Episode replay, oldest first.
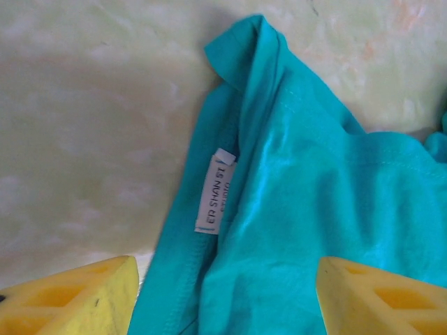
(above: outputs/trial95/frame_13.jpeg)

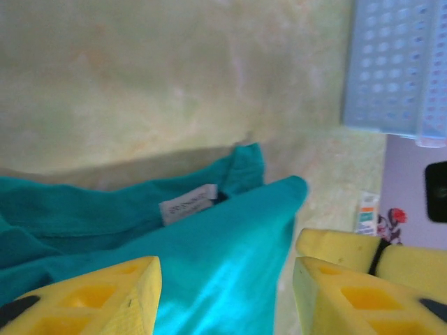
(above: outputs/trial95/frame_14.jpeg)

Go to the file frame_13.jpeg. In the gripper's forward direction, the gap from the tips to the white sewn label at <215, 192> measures 4.7 cm.
